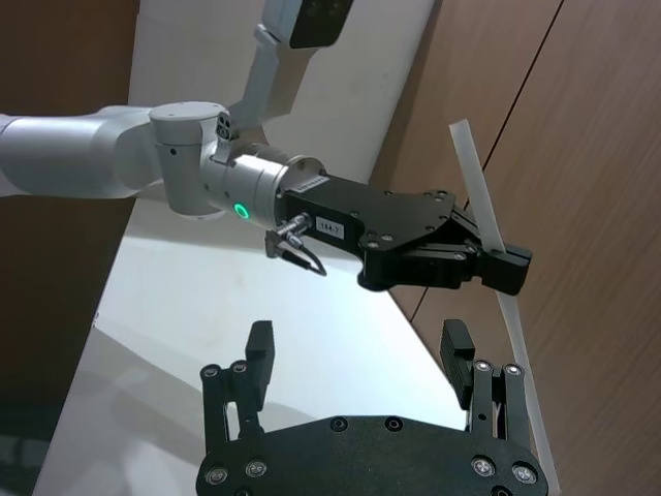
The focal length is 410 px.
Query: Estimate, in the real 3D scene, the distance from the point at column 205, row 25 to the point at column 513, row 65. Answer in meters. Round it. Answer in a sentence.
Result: The real-world distance between the point at column 205, row 25 and the point at column 513, row 65 is approximately 0.51 meters.
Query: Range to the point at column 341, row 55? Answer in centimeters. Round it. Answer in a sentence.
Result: From the lens, the point at column 341, row 55 is about 78 centimeters away.
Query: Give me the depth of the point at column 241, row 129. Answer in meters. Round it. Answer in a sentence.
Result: In camera coordinates, the point at column 241, row 129 has a depth of 0.30 meters.
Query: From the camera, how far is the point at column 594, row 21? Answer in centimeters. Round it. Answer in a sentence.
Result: Seen from the camera, the point at column 594, row 21 lies at a depth of 47 centimeters.
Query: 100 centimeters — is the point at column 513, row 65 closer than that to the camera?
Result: Yes.
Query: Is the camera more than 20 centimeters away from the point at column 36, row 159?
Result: Yes.
